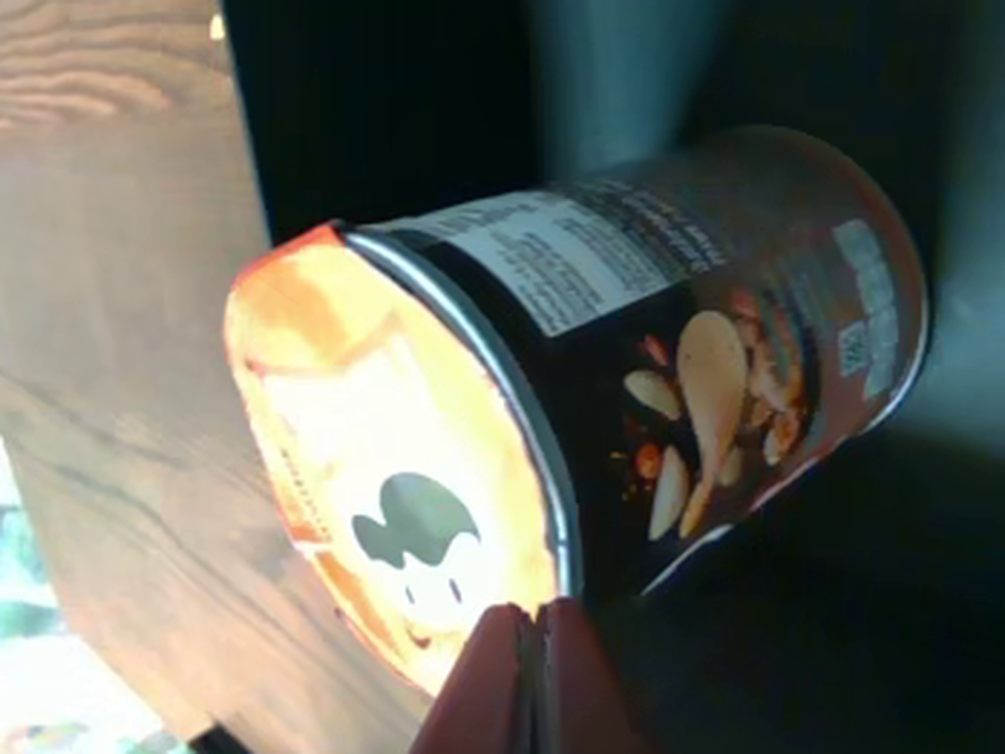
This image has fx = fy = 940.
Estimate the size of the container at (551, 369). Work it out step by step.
Real span ≈ 11.8 cm
Edges: (279, 504), (897, 213)
Span in the image = √((897 - 279)² + (504 - 213)²) = 683 px
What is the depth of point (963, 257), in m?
0.164
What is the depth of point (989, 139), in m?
0.155
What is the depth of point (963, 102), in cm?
15.7
